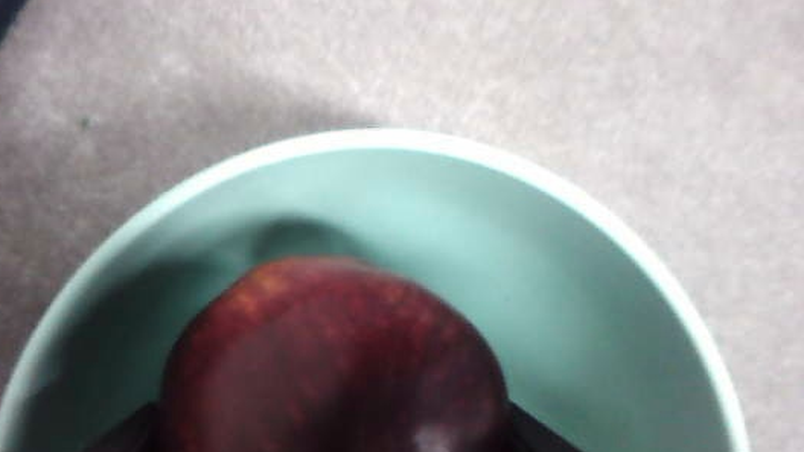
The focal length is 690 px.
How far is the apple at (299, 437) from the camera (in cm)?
10.4
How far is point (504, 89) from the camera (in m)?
0.176
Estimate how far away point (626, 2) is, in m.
0.180
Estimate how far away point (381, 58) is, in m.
0.175
